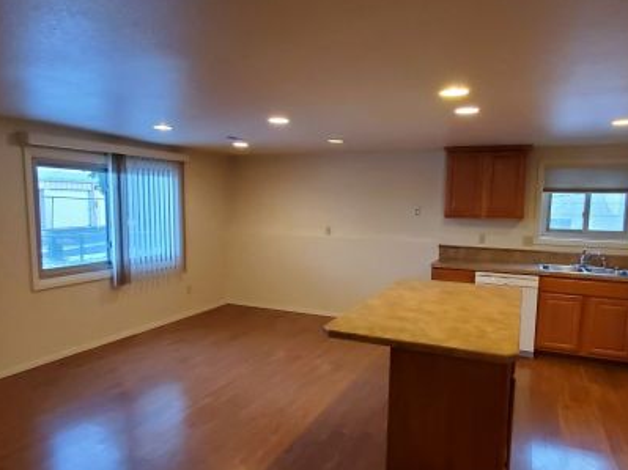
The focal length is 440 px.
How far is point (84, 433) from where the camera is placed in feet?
9.17

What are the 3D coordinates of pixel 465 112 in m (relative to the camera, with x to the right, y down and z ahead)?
(1.01, -0.81, 2.91)

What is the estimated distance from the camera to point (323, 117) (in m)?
3.16

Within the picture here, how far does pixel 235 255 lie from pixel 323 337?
2073mm

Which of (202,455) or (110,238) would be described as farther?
(110,238)

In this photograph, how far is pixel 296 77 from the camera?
2186 mm

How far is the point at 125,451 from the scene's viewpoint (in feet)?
8.45

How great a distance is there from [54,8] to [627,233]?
4979 millimetres

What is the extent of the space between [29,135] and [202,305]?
114 inches

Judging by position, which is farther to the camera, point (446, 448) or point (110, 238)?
point (110, 238)

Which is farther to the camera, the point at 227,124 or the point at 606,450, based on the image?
the point at 227,124

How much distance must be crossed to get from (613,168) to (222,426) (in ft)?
14.2

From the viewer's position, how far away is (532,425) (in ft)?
9.47

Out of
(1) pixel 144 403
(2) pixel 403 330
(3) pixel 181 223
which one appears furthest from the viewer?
(3) pixel 181 223

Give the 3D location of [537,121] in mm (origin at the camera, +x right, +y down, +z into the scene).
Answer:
(1614, -812, 3147)

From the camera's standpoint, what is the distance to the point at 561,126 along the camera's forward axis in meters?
3.31

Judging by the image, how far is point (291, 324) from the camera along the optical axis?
5.23 m

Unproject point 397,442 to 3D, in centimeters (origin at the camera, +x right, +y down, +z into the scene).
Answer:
(44, 108, 226)

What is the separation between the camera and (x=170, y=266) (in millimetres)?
5253

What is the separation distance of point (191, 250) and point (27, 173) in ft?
7.03

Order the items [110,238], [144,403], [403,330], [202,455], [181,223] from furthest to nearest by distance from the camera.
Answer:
[181,223], [110,238], [144,403], [202,455], [403,330]

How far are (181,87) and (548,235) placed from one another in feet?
13.0

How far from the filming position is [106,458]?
2.51 m
